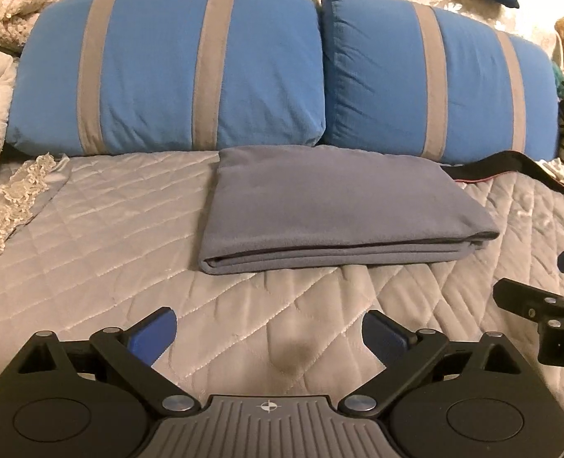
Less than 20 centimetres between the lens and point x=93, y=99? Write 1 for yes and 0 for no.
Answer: 0
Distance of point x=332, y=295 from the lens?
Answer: 22.2 centimetres
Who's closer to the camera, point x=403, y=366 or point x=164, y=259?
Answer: Point x=403, y=366
